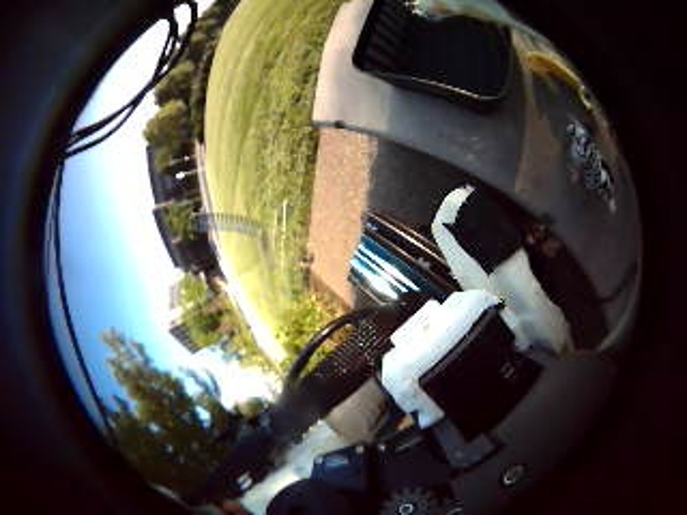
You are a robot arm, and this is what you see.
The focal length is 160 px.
Q1. What is the true 3D distance from the spot at pixel [368, 168] to the spot at pixel [314, 142]?
A1. 2 ft

Q2. What is the true 3D distance from the spot at pixel [310, 187] to the spot at pixel [355, 241]?
A2. 2 ft

Q3. What is the true 3D distance from the spot at pixel [393, 209] to the spot at pixel [323, 194]?
A3. 2 ft

